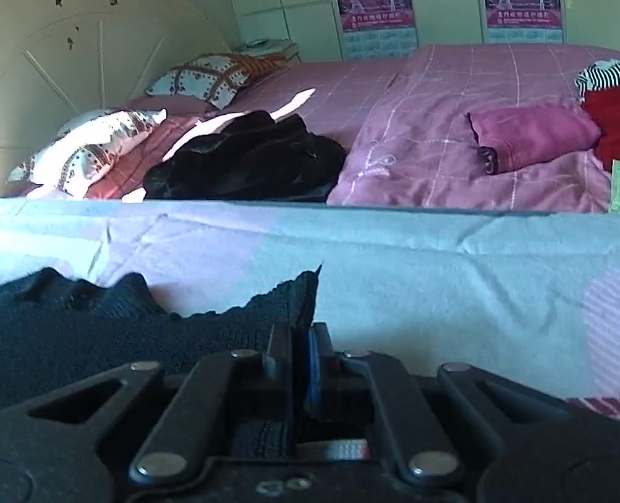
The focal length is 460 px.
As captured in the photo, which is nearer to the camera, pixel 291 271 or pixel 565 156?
pixel 291 271

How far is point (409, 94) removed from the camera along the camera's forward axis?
1167 mm

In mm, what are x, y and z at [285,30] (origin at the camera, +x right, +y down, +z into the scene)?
(-132, -1203, 2316)

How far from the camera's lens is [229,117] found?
145.9 centimetres

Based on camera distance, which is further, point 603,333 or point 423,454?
point 603,333

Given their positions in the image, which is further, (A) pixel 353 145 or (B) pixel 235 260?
(A) pixel 353 145

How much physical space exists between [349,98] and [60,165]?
34.46 inches

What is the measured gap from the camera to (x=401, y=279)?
8.81 inches

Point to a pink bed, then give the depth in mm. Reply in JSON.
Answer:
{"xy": [434, 95], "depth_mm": 1110}

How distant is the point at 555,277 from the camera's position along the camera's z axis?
0.200 metres

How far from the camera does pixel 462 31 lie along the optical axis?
2007 mm

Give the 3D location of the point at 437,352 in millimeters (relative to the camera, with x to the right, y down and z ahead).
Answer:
(53, 42, 183)

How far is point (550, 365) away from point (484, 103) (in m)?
0.989

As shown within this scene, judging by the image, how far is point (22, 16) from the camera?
1.144 metres

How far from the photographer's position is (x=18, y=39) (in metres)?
1.152

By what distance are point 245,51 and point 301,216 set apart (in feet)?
7.191

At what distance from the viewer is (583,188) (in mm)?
706

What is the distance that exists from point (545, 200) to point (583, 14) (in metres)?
1.741
